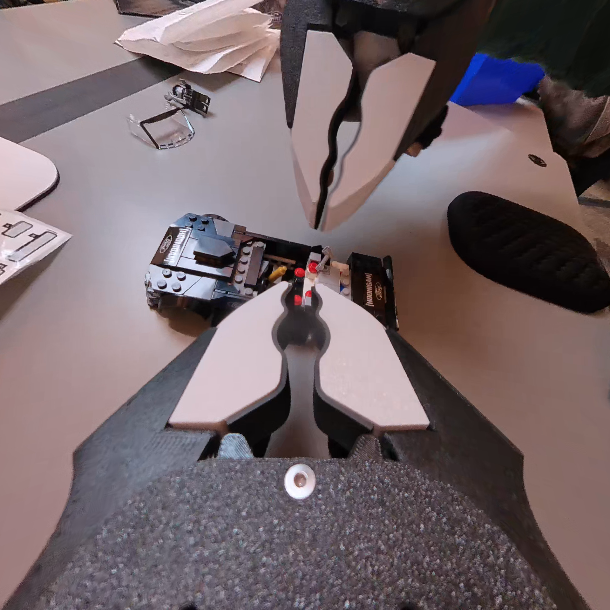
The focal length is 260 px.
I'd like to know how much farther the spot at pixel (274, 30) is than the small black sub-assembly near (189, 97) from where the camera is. 11 cm
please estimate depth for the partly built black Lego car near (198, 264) 16 cm
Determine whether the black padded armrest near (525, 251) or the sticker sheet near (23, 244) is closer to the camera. the sticker sheet
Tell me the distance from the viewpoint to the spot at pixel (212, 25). 30 cm
